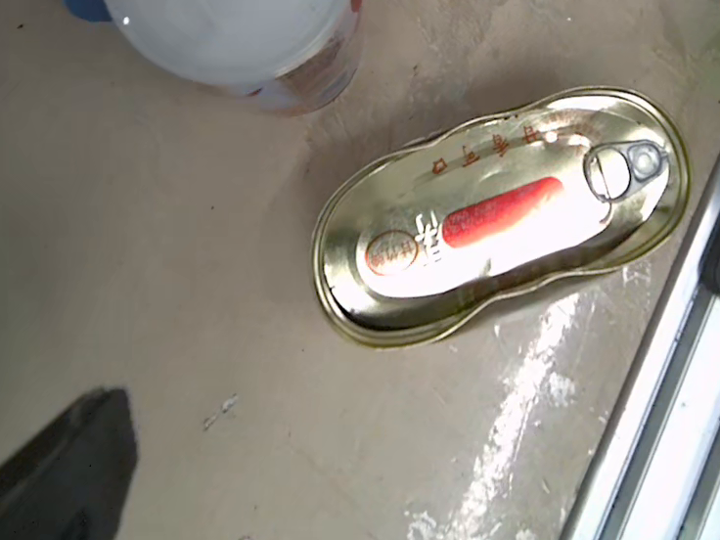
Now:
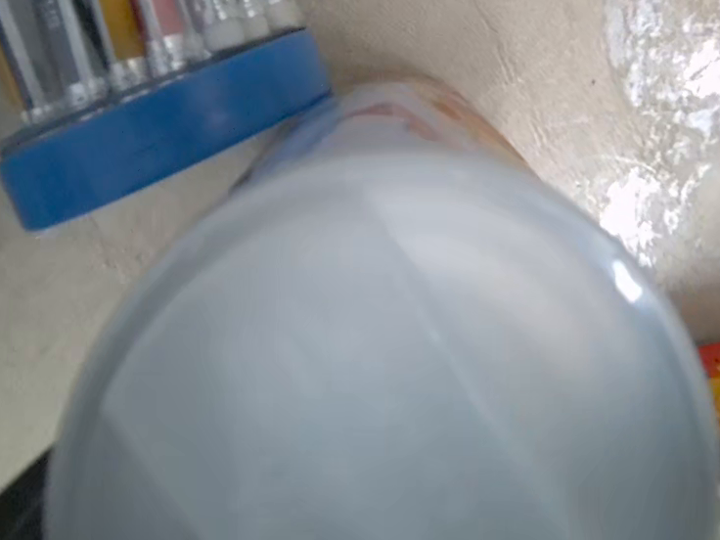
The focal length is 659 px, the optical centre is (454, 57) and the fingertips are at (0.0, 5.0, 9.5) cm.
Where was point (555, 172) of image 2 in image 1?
[398, 16]
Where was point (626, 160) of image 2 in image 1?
[443, 5]
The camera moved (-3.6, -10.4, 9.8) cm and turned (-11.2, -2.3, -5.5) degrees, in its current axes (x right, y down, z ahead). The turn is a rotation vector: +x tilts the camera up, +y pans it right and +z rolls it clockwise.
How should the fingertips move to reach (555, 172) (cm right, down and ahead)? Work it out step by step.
Same point in image 1: (398, 16)
Lens distortion: small
Corrected for the turn = (398, 16) rotated by (11.2, 2.3, 5.5) degrees = (434, -120)
Disparity in y = -120 - 172 = -292 px
Pixels from centre = -120 - 57 = -177 px
Depth = (focal length * move down - pixels from centre * move ahead) / disparity = (659 * (-10.4) - (-177) * 9.8) / (-292) = (-6853.6 - (-1734.6)) / (-292) = -5119 / (-292) = 17.5 cm
Right of the camera ~ 2.7 cm
Down from the camera ~ 2.9 cm
From the fingertips = (right, down, depth) - fingertips = (2.7, 2.9, 17.5) - (0.0, 5.0, 9.5) = (2.7, -2.1, 8.0) cm
If I closed now, would that point be between the fingertips? no
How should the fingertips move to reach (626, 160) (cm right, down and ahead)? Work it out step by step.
Same point in image 1: (443, 5)
Lens distortion: small
Corrected for the turn = (443, 5) rotated by (11.2, 2.3, 5.5) degrees = (481, -128)
Disparity in y = -128 - 160 = -288 px
Pixels from centre = -128 - 57 = -185 px
Depth = (focal length * move down - pixels from centre * move ahead) / disparity = (659 * (-10.4) - (-185) * 9.8) / (-288) = (-6853.6 - (-1813)) / (-288) = -5040.6 / (-288) = 17.5 cm
Right of the camera = (x - centre x) * depth / focal length = (626 - 454) * 17.5 / 659 = 4.6 cm
Down from the camera = (y - centre y) * depth / focal length = (160 - 57) * 17.5 / 659 = 2.7 cm
From the fingertips = (right, down, depth) - fingertips = (4.6, 2.7, 17.5) - (0.0, 5.0, 9.5) = (4.6, -2.3, 8.0) cm
If I closed now, would that point be between the fingertips? no
